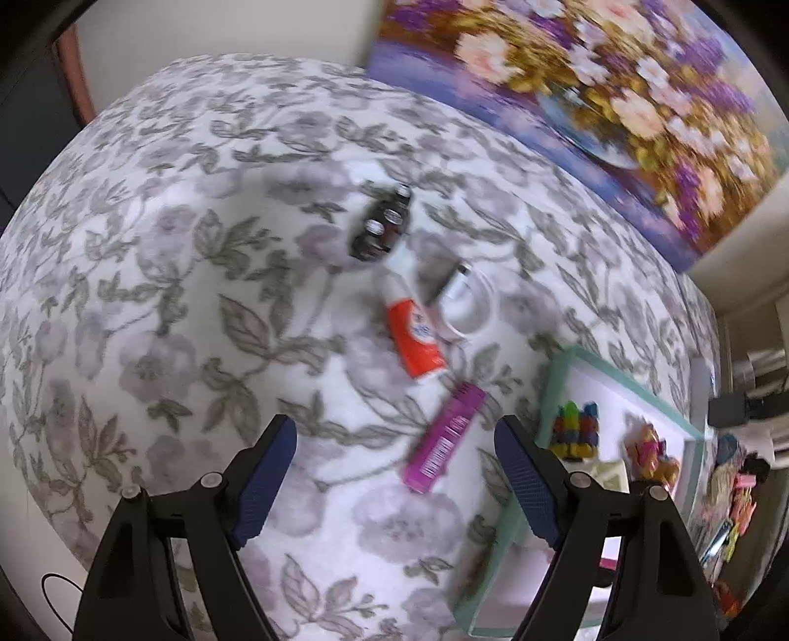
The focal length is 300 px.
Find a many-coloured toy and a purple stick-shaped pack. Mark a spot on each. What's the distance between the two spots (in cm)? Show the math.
Many-coloured toy: at (574, 428), depth: about 17.9 cm
Purple stick-shaped pack: at (444, 438), depth: about 18.4 cm
Offset across the image: about 9.5 cm
Depth offset = 18.4 - 17.9 = 0.5 cm
Distance = sqrt(offset across the image^2 + depth offset^2) = sqrt(9.5^2 + 0.5^2) = 9.5 cm
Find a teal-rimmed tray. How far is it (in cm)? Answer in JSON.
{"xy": [548, 393], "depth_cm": 20.5}
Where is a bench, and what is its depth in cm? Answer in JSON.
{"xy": [147, 306], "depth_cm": 17.8}
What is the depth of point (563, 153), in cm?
30.3
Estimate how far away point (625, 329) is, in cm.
25.7
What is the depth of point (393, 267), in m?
0.22
